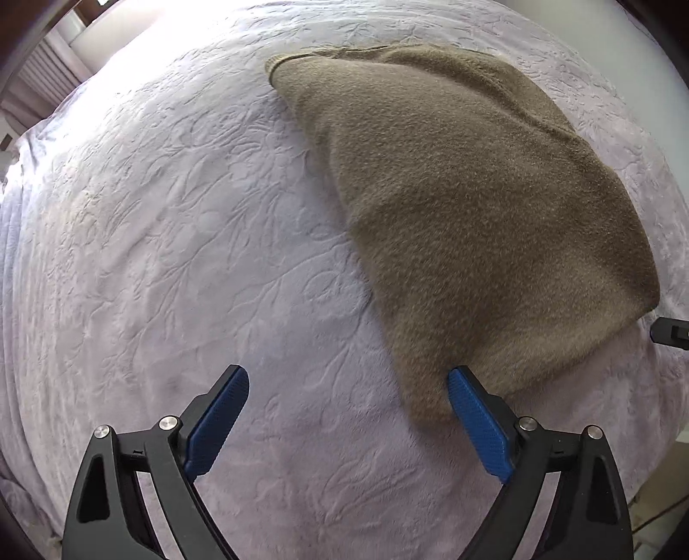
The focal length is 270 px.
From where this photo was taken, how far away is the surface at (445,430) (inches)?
~6.0 inches.
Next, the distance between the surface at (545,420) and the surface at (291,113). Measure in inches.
~13.4 inches.
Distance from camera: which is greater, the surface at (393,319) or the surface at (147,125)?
The surface at (147,125).
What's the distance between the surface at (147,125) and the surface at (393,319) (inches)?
~16.8 inches.
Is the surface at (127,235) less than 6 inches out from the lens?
No.
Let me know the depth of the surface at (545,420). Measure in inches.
~5.4 inches.
